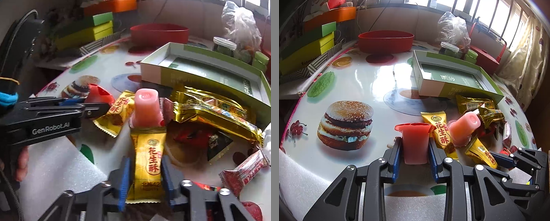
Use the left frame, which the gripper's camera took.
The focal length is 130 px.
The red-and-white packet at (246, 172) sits 7.6 centimetres from the camera.
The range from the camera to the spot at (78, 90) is 24.5 centimetres.
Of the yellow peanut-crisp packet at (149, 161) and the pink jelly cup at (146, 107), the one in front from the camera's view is the yellow peanut-crisp packet.
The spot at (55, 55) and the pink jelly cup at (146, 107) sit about 73.5 centimetres from each other.
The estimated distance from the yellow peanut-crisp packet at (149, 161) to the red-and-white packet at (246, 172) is 10.0 centimetres.
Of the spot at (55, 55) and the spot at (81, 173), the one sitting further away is the spot at (55, 55).
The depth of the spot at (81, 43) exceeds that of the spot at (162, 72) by 28.3 centimetres.
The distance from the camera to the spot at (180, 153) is 12.5 centimetres.
